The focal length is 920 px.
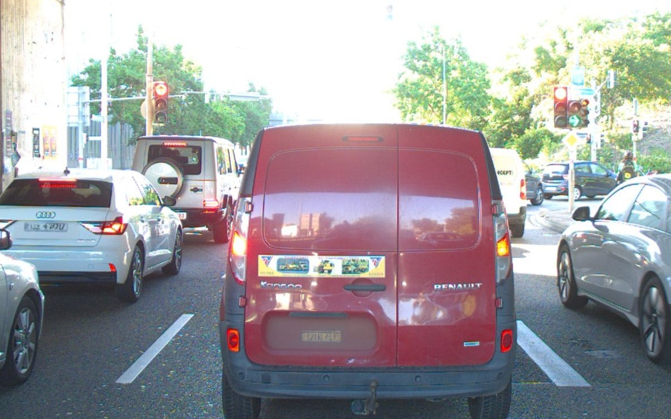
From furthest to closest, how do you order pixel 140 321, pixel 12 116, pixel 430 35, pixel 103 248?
pixel 430 35 → pixel 12 116 → pixel 103 248 → pixel 140 321

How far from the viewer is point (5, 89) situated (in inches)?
658

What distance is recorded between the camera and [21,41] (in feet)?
57.4

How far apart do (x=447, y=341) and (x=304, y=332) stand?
79cm

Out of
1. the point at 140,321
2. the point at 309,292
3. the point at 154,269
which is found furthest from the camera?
the point at 154,269

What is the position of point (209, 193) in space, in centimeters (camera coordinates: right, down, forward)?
(-233, -27, 1713)

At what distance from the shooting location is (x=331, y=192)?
5.09 metres

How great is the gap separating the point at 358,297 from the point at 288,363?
0.51 meters

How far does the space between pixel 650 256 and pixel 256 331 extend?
13.1 feet

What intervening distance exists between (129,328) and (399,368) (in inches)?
174

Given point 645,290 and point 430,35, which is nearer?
point 645,290

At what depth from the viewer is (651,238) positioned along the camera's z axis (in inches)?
304

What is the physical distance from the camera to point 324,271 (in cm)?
502

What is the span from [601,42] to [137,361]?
66.8 metres

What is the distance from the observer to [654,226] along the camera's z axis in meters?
7.86

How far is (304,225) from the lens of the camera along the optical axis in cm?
507

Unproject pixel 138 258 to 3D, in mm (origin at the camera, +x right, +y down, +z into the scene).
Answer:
(-2170, 511, 10270)

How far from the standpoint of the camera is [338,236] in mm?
5085

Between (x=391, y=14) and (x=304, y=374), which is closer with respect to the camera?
(x=304, y=374)

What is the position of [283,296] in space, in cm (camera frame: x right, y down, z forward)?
(-29, 46, 509)

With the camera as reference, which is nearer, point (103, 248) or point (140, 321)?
point (140, 321)

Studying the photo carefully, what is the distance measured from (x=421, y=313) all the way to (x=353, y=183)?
782 mm

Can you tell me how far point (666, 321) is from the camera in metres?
7.14
